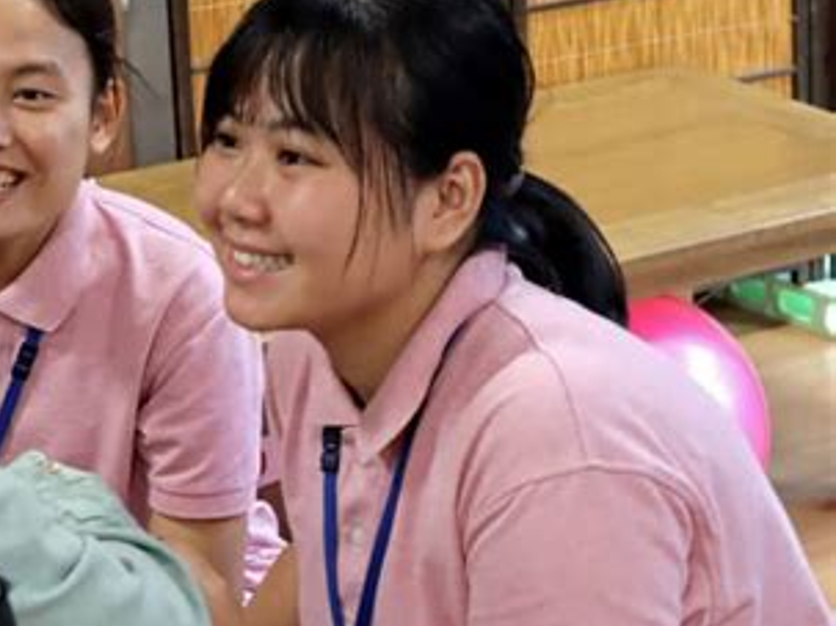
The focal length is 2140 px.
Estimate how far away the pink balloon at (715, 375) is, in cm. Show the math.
Edges: (631, 303), (771, 448)
Actual span ≈ 31.5 cm
Apparent span = sqrt((771 - 631)^2 + (448 - 303)^2) = 202 px
Depth = focal length * actual span / apparent span = 2140 * 31.5 / 202 = 333.7 cm
